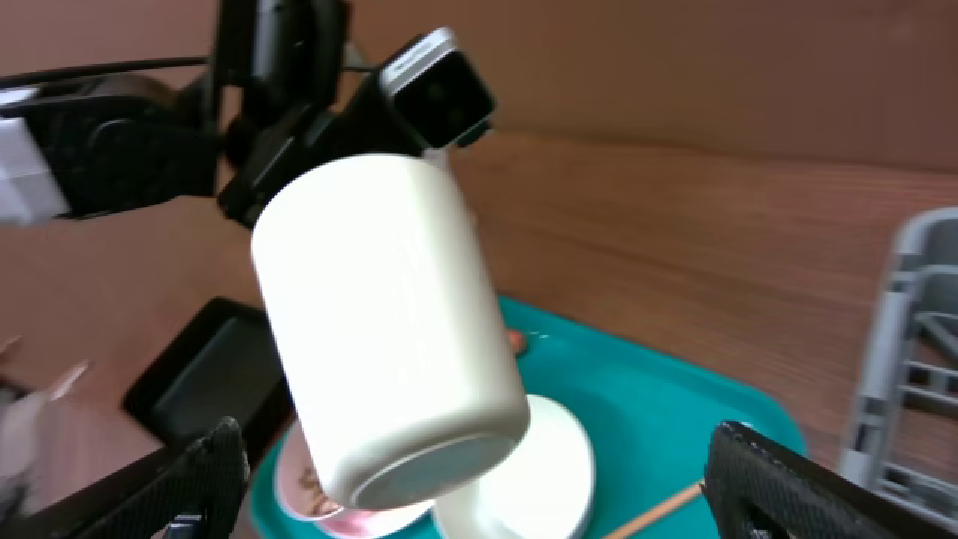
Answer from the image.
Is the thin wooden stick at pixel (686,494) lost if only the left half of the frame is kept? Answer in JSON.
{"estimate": "yes"}
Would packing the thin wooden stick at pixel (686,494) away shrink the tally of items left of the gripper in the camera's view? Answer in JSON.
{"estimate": "no"}
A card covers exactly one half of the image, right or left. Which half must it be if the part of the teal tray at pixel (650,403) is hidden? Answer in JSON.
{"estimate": "right"}
